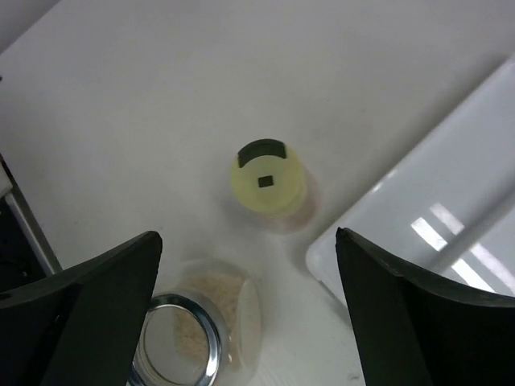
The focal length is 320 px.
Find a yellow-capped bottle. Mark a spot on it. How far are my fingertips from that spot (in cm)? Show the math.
Where the fingertips would meet: at (247, 236), depth ≈ 14.9 cm
Yellow-capped bottle: at (269, 183), depth ≈ 19.2 cm
Ahead = object depth - fingertip depth = 19.2 - 14.9 = 4.3 cm
Right of the fingertips ≈ 1.1 cm
Down from the fingertips ≈ -2.6 cm
Distance = √(ahead² + right² + down²) = √(4.3² + 1.1² + (-2.6)²) = 5.1 cm
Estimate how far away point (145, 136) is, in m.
0.337
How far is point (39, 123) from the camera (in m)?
0.370
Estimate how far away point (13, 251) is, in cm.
33.7
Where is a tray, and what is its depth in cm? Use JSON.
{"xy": [434, 233], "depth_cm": 26.2}
